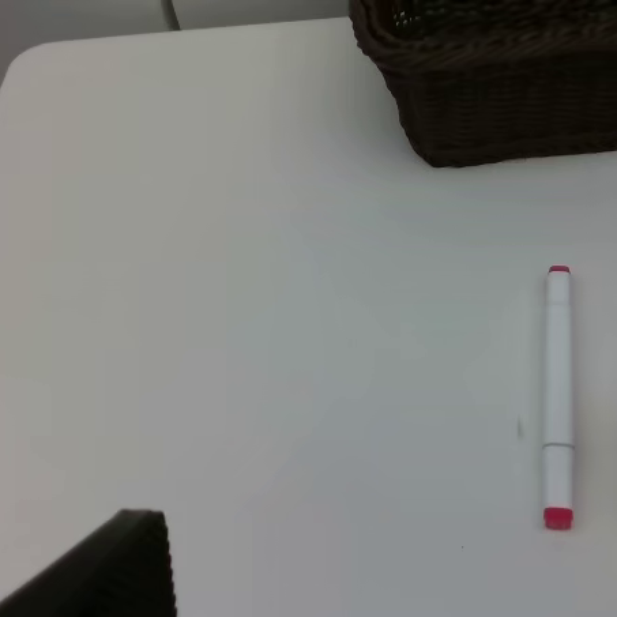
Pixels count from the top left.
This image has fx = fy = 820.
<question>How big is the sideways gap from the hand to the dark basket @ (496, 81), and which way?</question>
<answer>right: 0.048 m</answer>
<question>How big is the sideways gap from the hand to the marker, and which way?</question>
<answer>right: 0.070 m</answer>
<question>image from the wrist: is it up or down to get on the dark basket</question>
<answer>up</answer>
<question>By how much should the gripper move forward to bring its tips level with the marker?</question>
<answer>0.234 m</answer>
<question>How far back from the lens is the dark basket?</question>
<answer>0.457 m</answer>
